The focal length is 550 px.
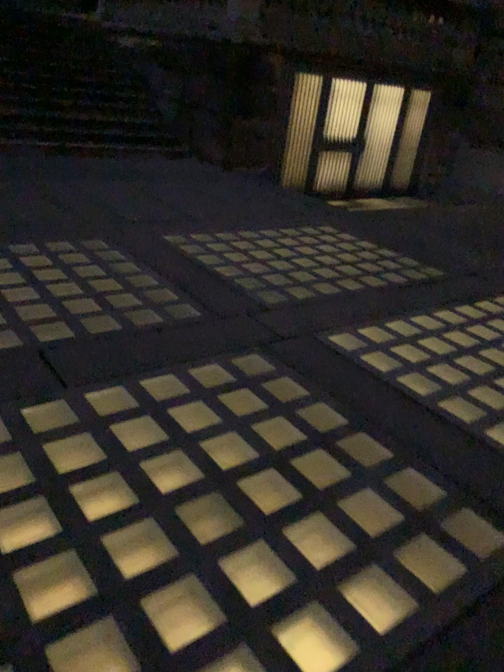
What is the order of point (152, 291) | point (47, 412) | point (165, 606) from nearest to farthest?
point (165, 606), point (47, 412), point (152, 291)

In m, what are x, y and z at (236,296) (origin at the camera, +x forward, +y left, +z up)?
(3.75, 0.10, 0.22)

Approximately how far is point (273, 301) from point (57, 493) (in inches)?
84.5

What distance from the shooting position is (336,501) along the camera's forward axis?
2064mm

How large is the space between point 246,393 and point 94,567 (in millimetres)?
1166

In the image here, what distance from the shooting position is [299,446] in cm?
235

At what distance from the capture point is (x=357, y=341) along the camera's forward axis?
336 cm

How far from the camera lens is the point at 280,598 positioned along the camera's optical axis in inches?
64.6

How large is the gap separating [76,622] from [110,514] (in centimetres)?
40

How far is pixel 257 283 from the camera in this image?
4031mm

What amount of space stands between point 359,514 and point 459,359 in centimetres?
162

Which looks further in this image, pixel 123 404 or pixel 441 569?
pixel 123 404

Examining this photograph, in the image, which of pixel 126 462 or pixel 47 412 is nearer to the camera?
pixel 126 462

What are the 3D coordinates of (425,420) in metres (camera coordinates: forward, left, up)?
(2.67, -0.84, -0.44)

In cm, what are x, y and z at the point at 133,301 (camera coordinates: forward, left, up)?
(344, 73, 17)

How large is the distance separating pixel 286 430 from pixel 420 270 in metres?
2.94

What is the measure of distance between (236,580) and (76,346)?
159cm

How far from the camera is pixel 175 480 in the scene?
2.05 metres

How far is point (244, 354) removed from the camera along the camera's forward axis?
302 cm

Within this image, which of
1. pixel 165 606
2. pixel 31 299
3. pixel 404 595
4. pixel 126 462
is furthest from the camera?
pixel 31 299

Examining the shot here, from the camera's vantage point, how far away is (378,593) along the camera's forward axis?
5.62ft

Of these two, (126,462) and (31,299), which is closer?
(126,462)

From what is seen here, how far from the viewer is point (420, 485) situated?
2215 mm
